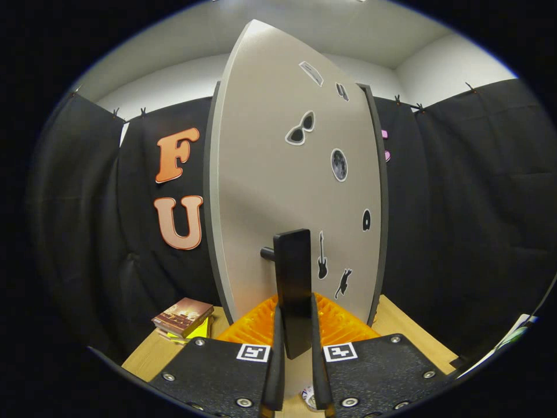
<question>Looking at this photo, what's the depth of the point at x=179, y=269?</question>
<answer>The camera is 66.5 cm from the point at x=179, y=269.</answer>
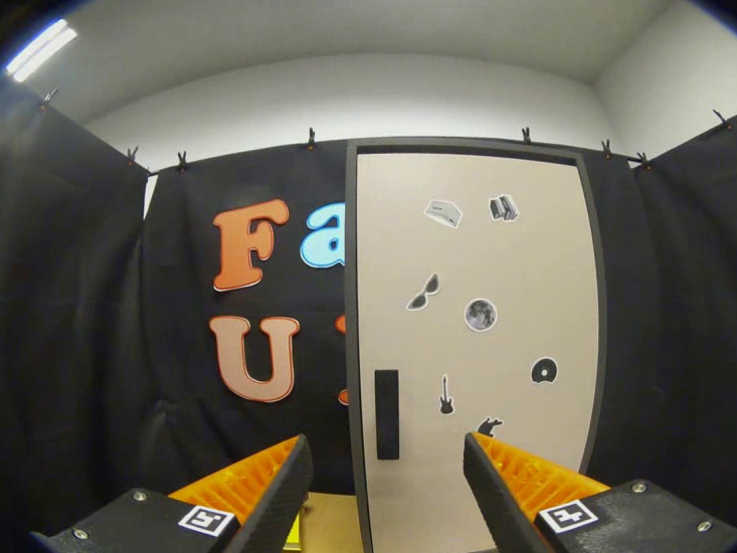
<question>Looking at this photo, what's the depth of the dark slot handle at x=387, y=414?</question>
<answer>The camera is 36.1 cm from the dark slot handle at x=387, y=414.</answer>
